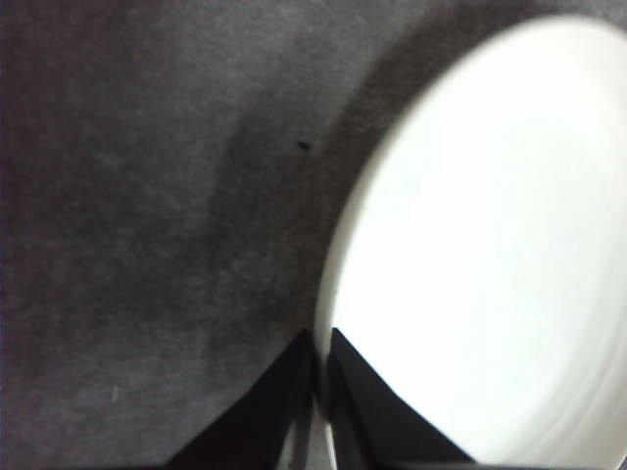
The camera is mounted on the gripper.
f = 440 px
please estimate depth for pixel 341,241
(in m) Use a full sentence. The depth of pixel 341,241 is 0.136 metres.
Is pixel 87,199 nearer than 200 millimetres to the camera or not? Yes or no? yes
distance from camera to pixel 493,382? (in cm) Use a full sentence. In camera coordinates, pixel 493,382 has a depth of 17.8 centimetres.
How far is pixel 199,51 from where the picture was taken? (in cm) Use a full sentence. Measured from the camera, pixel 199,51 is 10.6 centimetres away.
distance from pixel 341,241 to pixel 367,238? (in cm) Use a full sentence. Pixel 341,241 and pixel 367,238 sit about 0.8 centimetres from each other.
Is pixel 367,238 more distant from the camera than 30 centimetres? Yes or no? no
